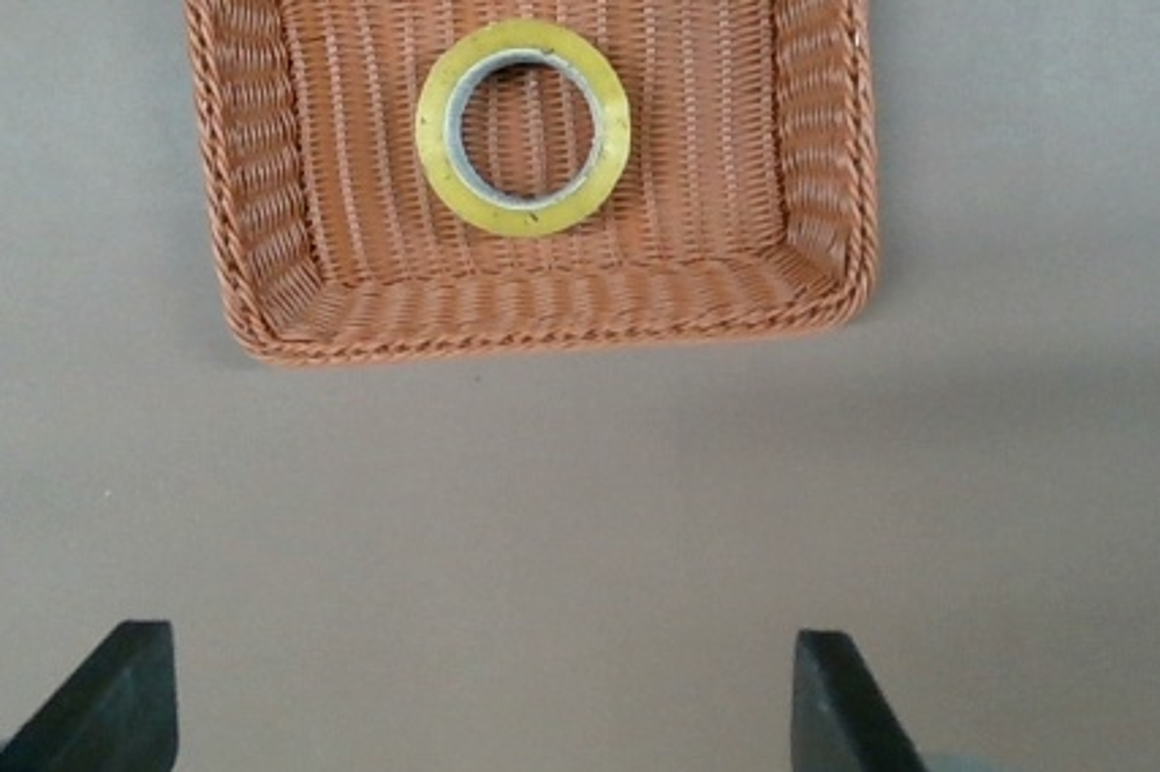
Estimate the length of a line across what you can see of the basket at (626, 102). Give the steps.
Real size: about 34.5 cm
Edges: (202, 138), (871, 82)
Size in pixels = sqrt((871 - 202)^2 + (138 - 82)^2) = 671 px
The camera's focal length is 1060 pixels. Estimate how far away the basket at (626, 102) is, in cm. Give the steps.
Depth = focal length * real size / size in pixels = 1060 * 34.5 / 671 = 54.5 cm
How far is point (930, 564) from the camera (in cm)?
62.4
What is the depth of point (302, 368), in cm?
62.4
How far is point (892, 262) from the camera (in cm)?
60.3
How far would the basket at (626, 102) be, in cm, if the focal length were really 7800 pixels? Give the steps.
Depth = focal length * real size / size in pixels = 7800 * 34.5 / 671 = 401.0 cm
